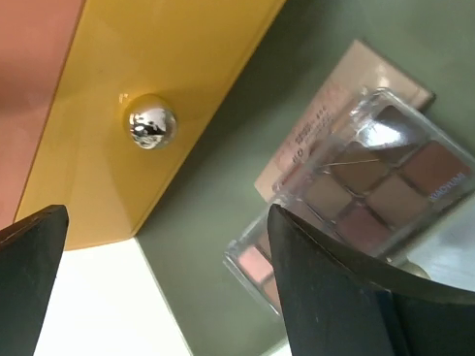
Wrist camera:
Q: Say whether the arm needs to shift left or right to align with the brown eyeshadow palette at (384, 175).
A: right
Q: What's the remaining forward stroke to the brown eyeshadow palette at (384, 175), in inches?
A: 0.9
